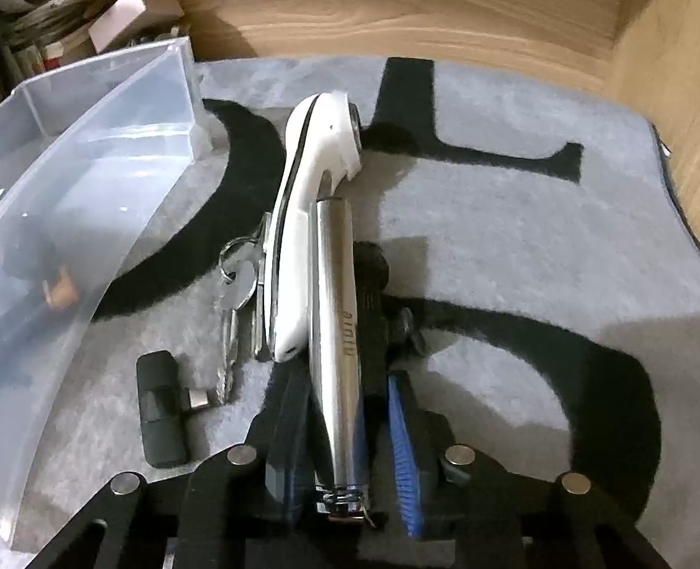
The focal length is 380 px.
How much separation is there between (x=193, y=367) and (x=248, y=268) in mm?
47

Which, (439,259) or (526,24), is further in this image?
(526,24)

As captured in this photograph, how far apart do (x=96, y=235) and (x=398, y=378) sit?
0.14 meters

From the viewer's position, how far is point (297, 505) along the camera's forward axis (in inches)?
2.73

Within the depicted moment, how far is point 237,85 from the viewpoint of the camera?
272 mm

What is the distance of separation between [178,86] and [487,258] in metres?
0.18

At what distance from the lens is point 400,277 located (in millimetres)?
158

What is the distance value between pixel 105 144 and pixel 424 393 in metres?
0.17

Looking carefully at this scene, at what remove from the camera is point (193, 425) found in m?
0.12

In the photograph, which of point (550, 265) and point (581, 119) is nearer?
point (550, 265)

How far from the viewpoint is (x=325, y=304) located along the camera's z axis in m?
0.12

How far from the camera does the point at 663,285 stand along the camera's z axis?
0.484 feet

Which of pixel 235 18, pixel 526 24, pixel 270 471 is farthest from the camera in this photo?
pixel 235 18

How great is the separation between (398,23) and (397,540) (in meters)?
0.38

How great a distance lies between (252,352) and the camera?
138 mm

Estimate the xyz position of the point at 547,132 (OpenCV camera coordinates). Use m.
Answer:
(0.139, -0.107, 0.229)

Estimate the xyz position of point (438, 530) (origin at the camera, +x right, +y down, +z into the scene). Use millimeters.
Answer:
(18, 49, 63)

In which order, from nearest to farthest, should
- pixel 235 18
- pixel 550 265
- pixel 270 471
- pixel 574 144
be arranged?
pixel 270 471 < pixel 550 265 < pixel 574 144 < pixel 235 18

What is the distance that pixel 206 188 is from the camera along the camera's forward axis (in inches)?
7.79

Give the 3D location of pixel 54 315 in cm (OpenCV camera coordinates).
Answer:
(-12.2, 1.2, 12.4)

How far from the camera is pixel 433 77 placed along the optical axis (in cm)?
26.7

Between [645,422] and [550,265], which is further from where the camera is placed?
[550,265]

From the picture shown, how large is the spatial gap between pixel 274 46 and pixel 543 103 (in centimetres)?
26.3
